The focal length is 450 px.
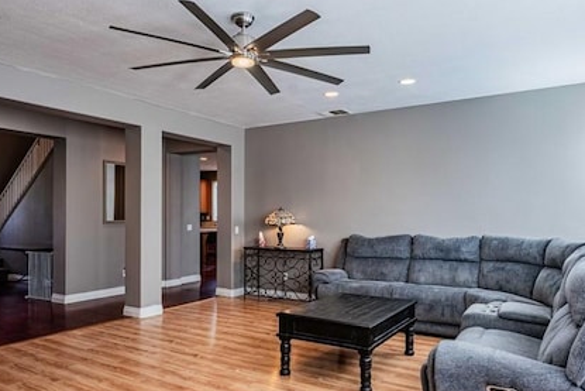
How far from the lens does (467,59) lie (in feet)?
13.9

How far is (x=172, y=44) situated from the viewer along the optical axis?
3805 mm

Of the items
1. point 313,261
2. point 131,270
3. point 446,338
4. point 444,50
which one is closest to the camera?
point 444,50

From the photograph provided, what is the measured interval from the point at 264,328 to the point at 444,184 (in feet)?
9.56

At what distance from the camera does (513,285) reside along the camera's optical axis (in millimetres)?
4831

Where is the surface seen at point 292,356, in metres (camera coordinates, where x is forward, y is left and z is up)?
(4.08, 0.00, -1.48)

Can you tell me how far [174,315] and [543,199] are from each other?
4.71 meters

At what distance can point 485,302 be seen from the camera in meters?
4.38

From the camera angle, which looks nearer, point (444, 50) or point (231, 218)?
point (444, 50)

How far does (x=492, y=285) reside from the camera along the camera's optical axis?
197 inches

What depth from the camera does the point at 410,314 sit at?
4.09 metres

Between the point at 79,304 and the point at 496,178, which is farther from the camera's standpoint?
the point at 79,304

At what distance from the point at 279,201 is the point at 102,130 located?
3.02 metres

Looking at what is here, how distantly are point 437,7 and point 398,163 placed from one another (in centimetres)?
313

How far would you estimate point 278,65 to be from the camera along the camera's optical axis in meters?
3.35

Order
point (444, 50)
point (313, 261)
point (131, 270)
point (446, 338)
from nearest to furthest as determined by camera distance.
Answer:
1. point (444, 50)
2. point (446, 338)
3. point (131, 270)
4. point (313, 261)

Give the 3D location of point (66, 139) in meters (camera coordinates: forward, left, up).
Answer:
(6.60, 3.30, 0.82)

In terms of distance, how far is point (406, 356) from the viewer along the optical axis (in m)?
4.08

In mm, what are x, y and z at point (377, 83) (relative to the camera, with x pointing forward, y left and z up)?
(4995, -935, 1226)

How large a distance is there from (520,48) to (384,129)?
8.01 feet

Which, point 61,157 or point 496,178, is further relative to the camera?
point 61,157

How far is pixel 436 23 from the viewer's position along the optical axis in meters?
3.41

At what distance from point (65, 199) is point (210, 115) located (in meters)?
2.45
